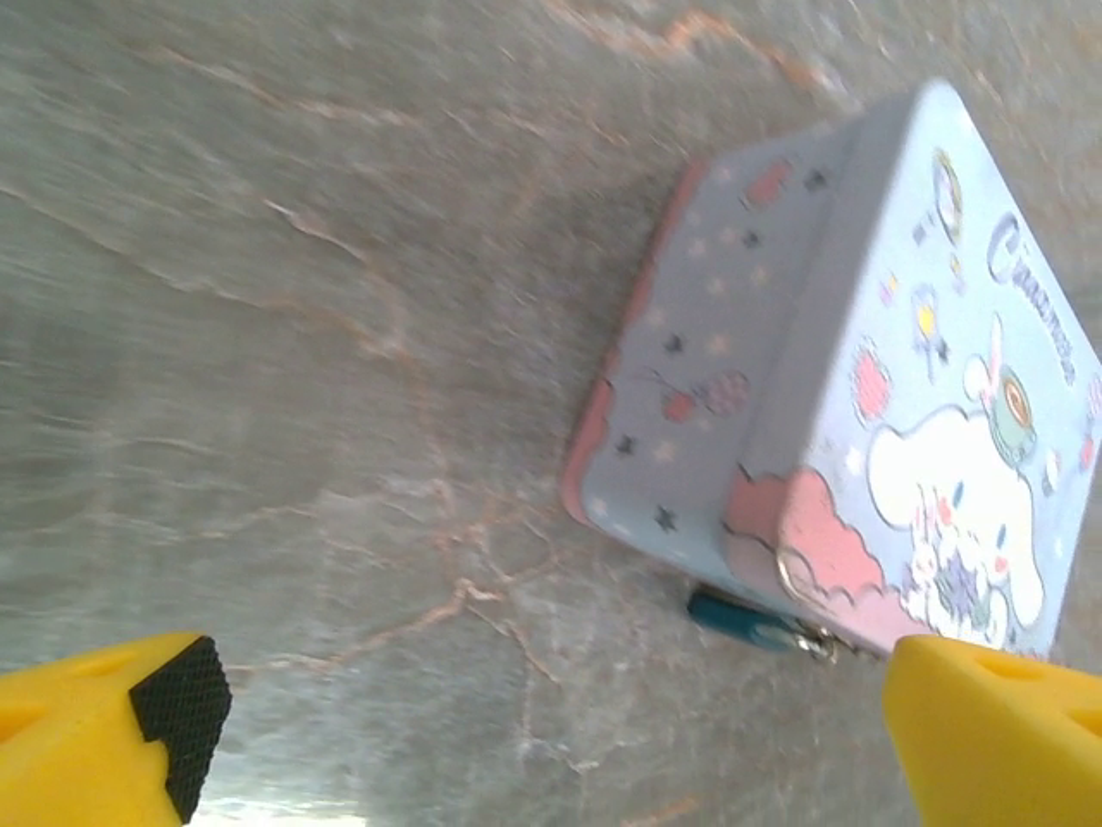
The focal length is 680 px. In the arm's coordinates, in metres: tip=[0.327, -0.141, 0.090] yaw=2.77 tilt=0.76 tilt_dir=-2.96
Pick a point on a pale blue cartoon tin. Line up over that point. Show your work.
Pale blue cartoon tin: at (861, 378)
Where the gripper would land: (337, 547)
Offset right in the picture ≈ 0.087 m
Offset up in the picture ≈ 0.037 m
Picture right, in the arm's axes = (cos(yaw), sin(yaw)) = (cos(2.77), sin(2.77)) = (-0.932, 0.363)
Picture up, in the arm's axes = (-sin(yaw), cos(yaw)) = (-0.363, -0.932)
Move = offset right × picture right + offset up × picture up = 0.087 × (-0.932, 0.363) + 0.037 × (-0.363, -0.932) = (-0.095, -0.003) m
Target = tip + move = (0.327, -0.141) + (-0.095, -0.003) = (0.232, -0.144) m
Length of the move = √((-0.095)² + (-0.003)²) = 0.095 m
Lined up before moving (within 0.02 m)? 0.095 ≥ 0.02, so no
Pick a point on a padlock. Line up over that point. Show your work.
Padlock: at (751, 619)
Where the gripper would land: (337, 547)
Offset right in the picture ≈ 0.120 m
Offset up in the picture ≈ -0.039 m
Picture right, in the arm's axes = (cos(yaw), sin(yaw)) = (cos(2.77), sin(2.77)) = (-0.932, 0.363)
Picture up, in the arm's axes = (-sin(yaw), cos(yaw)) = (-0.363, -0.932)
Move = offset right × picture right + offset up × picture up = 0.120 × (-0.932, 0.363) + (-0.039) × (-0.363, -0.932) = (-0.098, 0.080) m
Target = tip + move = (0.327, -0.141) + (-0.098, 0.080) = (0.229, -0.061) m
Length of the move = √((-0.098)² + 0.080²) = 0.127 m
Lined up before moving (within 0.02 m)? 0.127 ≥ 0.02, so no
